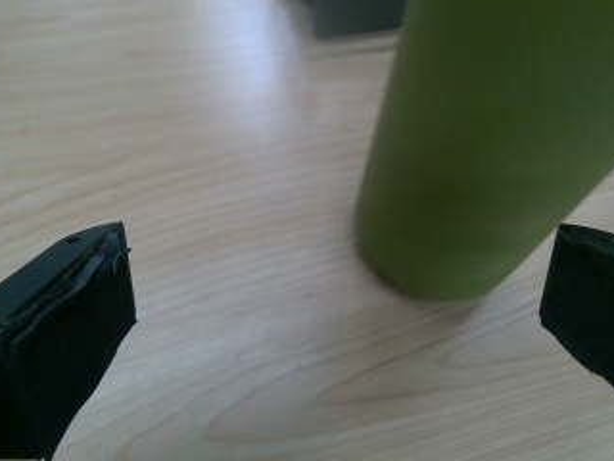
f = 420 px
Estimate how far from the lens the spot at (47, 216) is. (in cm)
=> about 19.1 cm
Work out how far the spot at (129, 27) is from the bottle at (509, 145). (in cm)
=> about 26.8 cm
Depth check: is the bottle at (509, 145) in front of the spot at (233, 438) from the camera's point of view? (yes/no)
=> yes
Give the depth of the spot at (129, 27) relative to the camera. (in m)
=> about 0.278 m
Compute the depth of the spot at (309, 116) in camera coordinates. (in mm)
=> about 240 mm
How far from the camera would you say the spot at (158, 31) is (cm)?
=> about 27.8 cm
